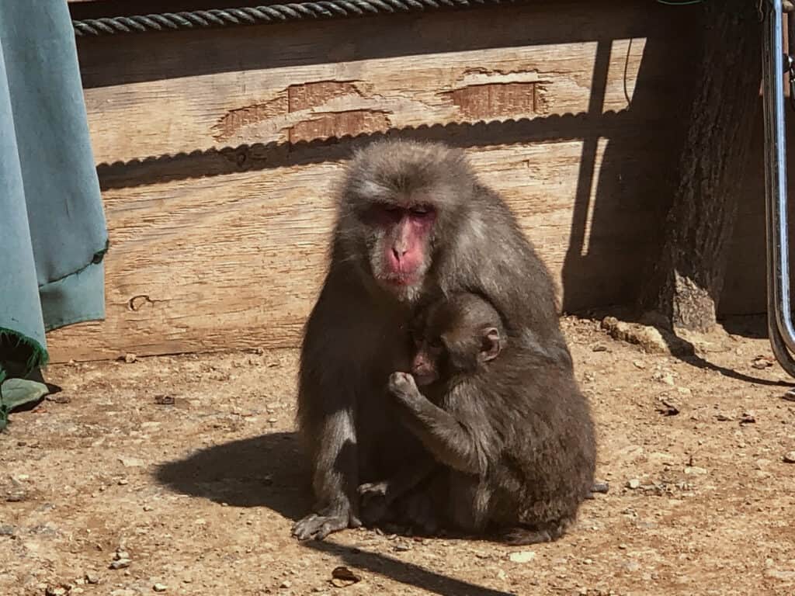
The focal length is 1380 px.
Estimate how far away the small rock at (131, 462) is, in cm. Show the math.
Edge pixels: (120, 462), (144, 462)
Actual size ≈ 9.0 cm
Size in the image = 144 − 120 = 24 px
Depth = focal length × actual size ÷ size in the image = 1380 × 9.0 ÷ 24 = 517.5 cm
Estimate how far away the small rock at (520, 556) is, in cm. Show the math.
Edge pixels: (508, 557), (535, 557)
Actual size ≈ 8.7 cm
Size in the image = 535 − 508 = 27 px
Depth = focal length × actual size ÷ size in the image = 1380 × 8.7 ÷ 27 = 444.7 cm
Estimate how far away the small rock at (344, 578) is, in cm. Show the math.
Edge pixels: (331, 578), (361, 578)
Actual size ≈ 9.3 cm
Size in the image = 361 − 331 = 30 px
Depth = focal length × actual size ÷ size in the image = 1380 × 9.3 ÷ 30 = 427.8 cm
